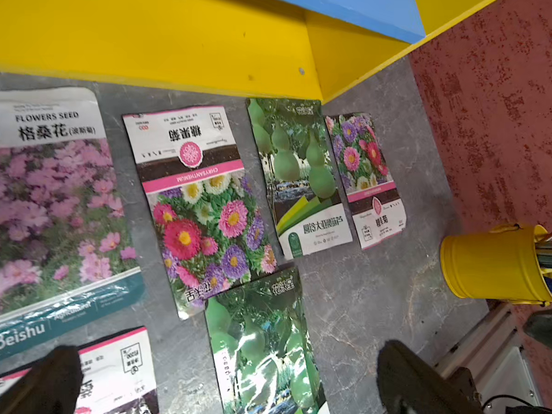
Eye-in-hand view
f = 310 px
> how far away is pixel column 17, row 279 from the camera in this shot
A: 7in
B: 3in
A
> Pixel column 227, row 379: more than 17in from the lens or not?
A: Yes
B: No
B
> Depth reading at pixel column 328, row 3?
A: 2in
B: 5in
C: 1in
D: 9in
D
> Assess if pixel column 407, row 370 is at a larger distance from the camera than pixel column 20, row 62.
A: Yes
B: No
B
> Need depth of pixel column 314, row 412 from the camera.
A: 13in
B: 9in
A
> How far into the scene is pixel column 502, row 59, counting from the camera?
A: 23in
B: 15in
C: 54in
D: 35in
A
